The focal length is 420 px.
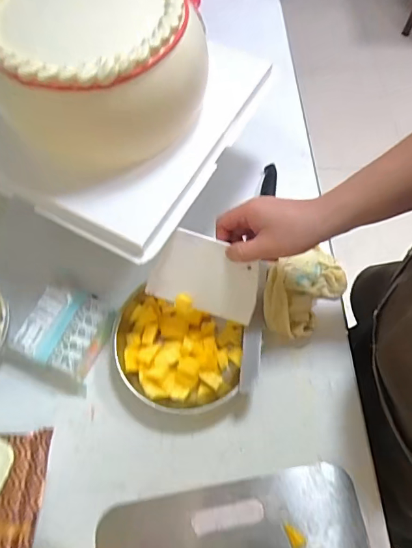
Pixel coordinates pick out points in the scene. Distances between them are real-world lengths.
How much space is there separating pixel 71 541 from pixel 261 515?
212 mm

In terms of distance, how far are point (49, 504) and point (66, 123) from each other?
42.5 centimetres

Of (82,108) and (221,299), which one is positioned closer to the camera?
(82,108)

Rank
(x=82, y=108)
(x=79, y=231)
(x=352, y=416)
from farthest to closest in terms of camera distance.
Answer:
(x=352, y=416) > (x=79, y=231) > (x=82, y=108)

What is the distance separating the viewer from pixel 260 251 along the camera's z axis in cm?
46.1

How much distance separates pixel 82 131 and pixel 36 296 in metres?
0.245

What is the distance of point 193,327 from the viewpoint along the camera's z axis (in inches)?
22.51

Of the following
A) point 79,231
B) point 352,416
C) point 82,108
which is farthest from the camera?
point 352,416

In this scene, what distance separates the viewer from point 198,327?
57.2 cm

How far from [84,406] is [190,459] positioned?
0.485 feet

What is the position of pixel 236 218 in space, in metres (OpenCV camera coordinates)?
(0.036, -0.065, 0.478)

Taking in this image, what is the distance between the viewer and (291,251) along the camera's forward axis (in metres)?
0.454

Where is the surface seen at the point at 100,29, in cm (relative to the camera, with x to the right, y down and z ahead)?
(-13.2, -30.8, 51.1)

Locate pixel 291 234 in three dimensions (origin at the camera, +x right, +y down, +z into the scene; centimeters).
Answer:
(9.3, -4.3, 44.3)

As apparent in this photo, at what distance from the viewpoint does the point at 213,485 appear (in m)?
0.503

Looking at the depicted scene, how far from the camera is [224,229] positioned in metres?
0.490

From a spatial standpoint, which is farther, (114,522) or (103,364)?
(103,364)

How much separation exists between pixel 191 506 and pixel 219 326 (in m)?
0.212

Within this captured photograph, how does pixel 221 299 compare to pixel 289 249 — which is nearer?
pixel 289 249

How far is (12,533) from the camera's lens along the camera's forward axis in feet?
1.556

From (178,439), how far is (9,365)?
243mm

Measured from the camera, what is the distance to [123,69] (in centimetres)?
40.0

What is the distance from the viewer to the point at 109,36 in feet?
1.694
